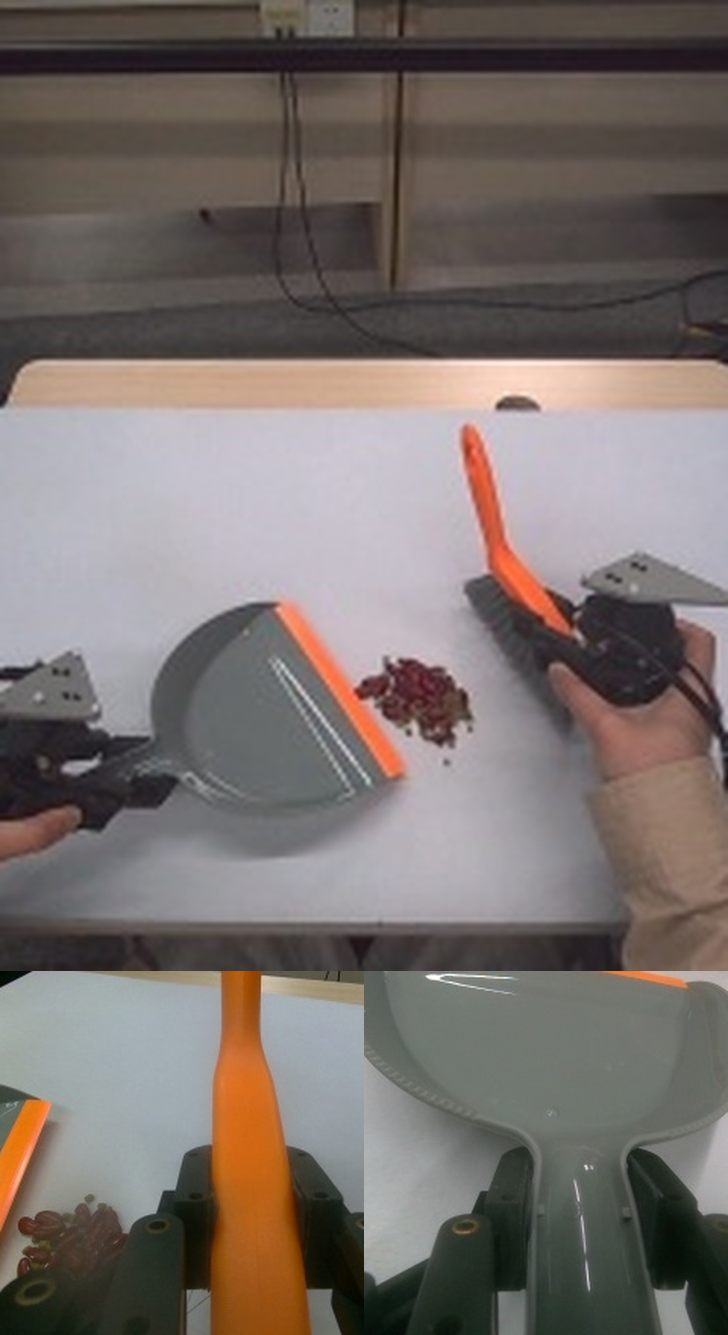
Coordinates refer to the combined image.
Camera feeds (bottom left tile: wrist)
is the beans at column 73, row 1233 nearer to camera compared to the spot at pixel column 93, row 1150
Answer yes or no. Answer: yes
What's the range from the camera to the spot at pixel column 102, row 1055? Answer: Looks like 0.322 meters.
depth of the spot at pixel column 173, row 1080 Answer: 0.272 meters, roughly.
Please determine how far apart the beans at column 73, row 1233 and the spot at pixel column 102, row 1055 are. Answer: They're about 0.193 meters apart.
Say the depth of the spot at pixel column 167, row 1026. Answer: Close to 0.340 meters.
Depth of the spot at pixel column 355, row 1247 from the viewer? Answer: The spot at pixel column 355, row 1247 sits about 0.060 meters away.
